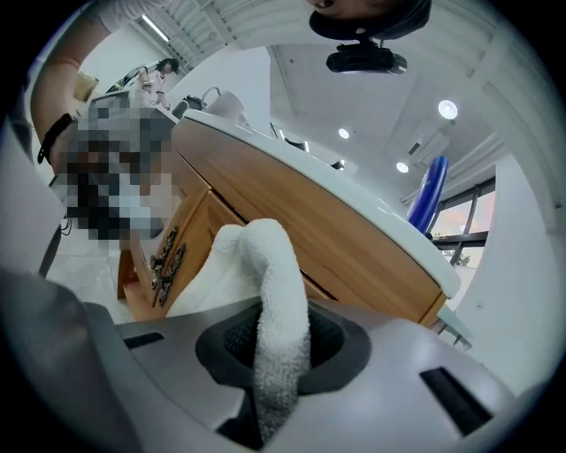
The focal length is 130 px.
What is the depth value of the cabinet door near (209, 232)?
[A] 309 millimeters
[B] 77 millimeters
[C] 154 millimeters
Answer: [C] 154 millimeters
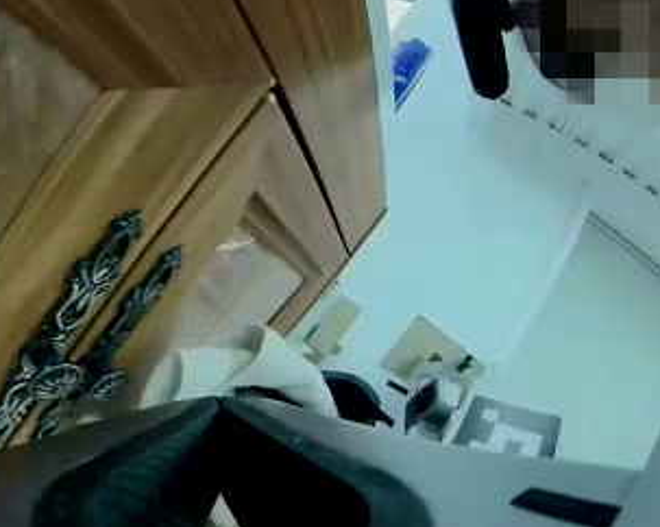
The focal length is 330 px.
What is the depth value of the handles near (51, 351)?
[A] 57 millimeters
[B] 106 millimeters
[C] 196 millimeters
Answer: [B] 106 millimeters
